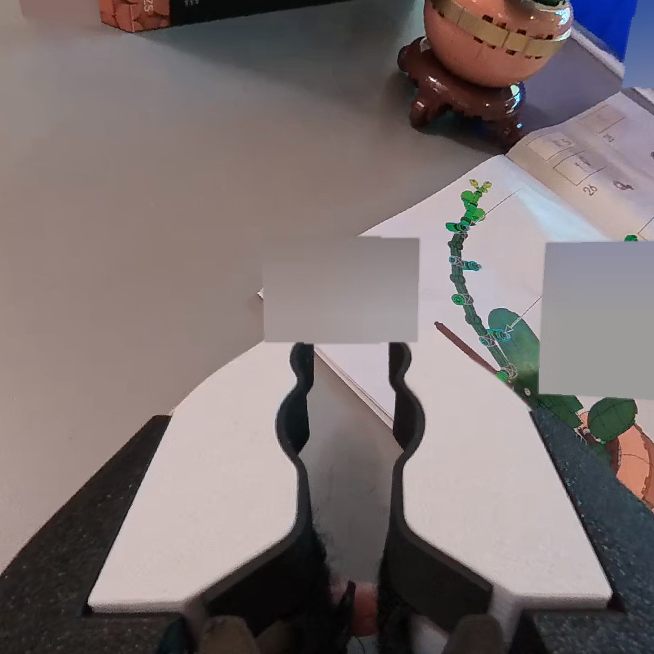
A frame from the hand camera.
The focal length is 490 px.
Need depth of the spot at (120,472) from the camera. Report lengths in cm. 8.3 cm
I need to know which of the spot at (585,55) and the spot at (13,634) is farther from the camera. The spot at (585,55)
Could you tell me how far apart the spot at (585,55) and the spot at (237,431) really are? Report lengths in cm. 49.3 cm
